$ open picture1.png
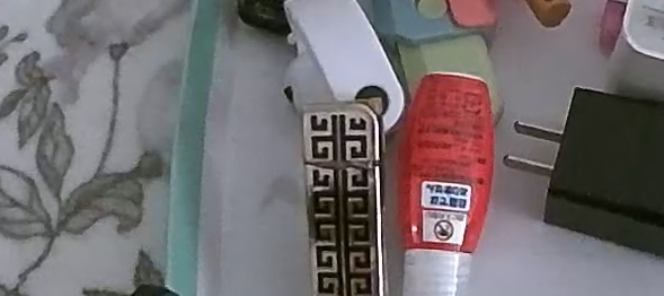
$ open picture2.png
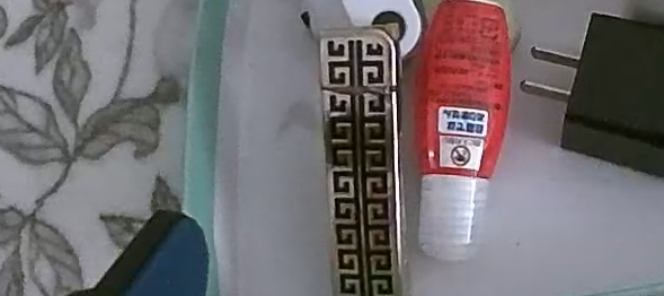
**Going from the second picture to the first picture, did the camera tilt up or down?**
up

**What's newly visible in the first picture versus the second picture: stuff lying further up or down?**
up

